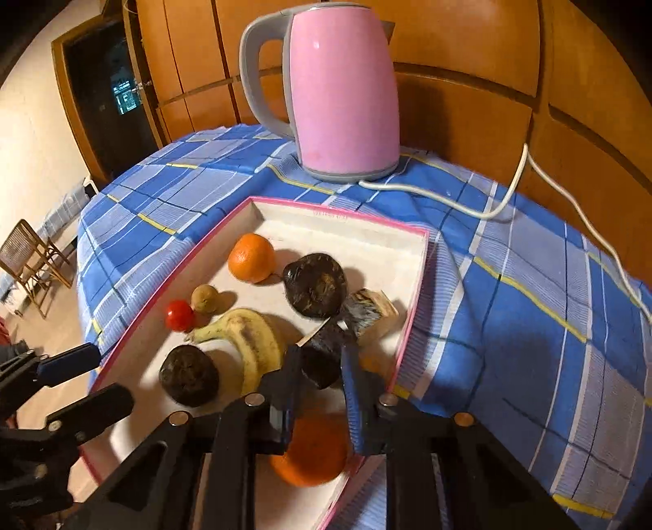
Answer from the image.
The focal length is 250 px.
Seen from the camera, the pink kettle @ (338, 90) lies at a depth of 8.4 inches.
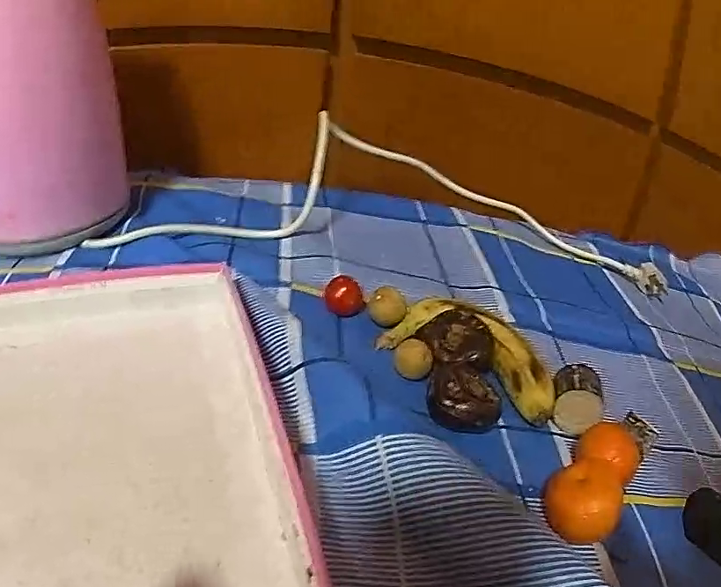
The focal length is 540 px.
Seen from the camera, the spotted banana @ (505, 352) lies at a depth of 13.3 inches.
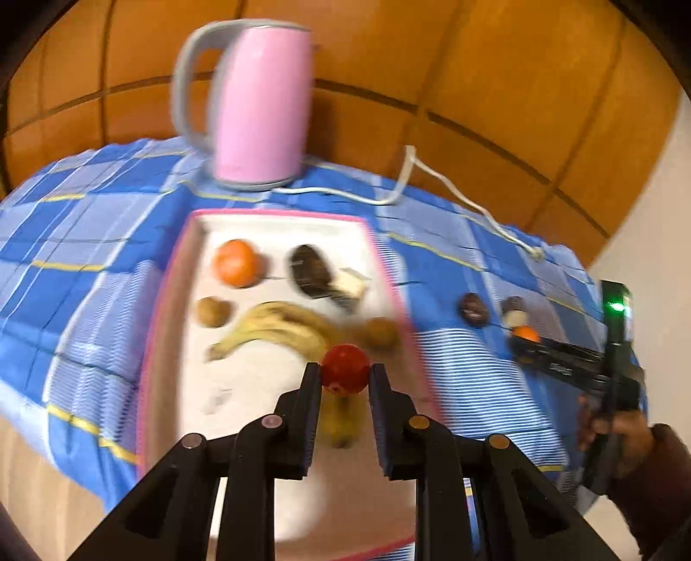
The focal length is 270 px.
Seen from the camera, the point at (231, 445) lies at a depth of 2.7 inches.
